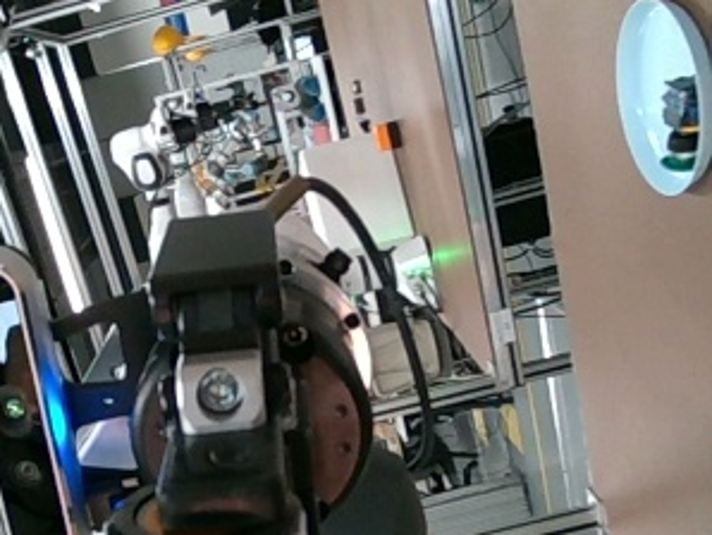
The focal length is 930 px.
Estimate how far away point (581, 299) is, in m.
1.359
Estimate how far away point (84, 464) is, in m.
0.312
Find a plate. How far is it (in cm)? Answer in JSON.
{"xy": [660, 46], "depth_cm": 84.3}
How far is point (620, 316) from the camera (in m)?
1.204
